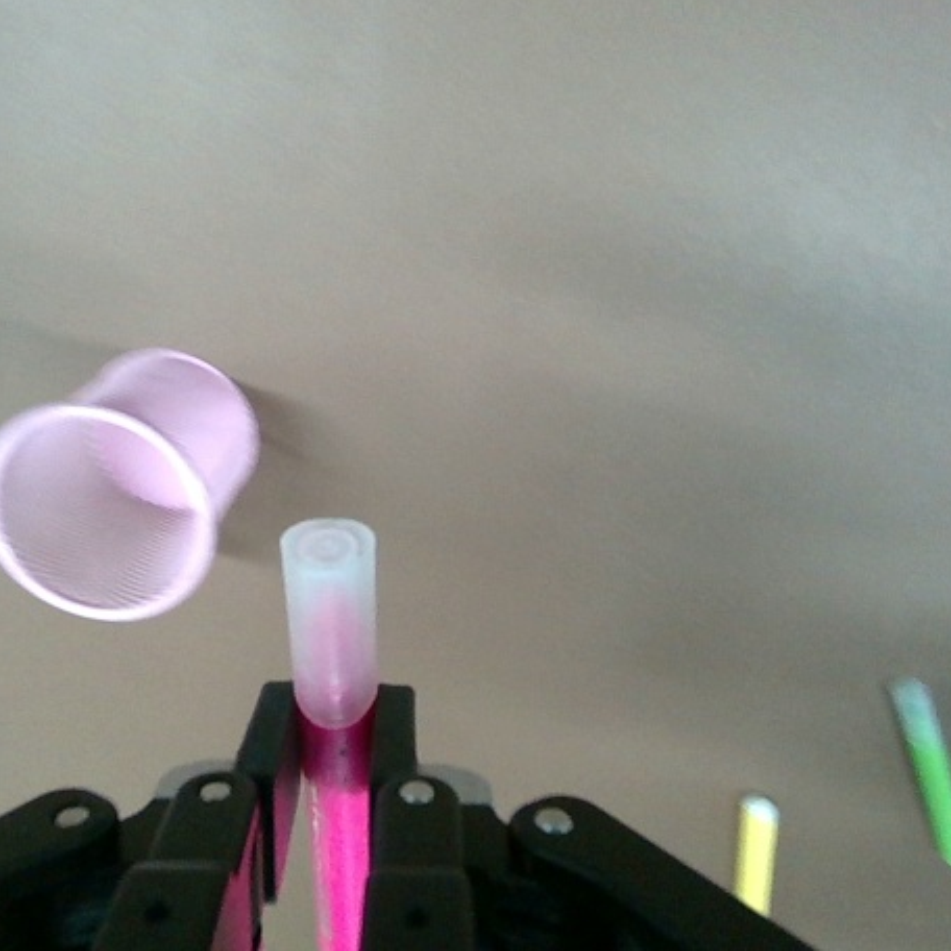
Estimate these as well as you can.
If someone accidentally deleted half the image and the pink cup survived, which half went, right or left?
right
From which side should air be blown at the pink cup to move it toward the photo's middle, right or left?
left
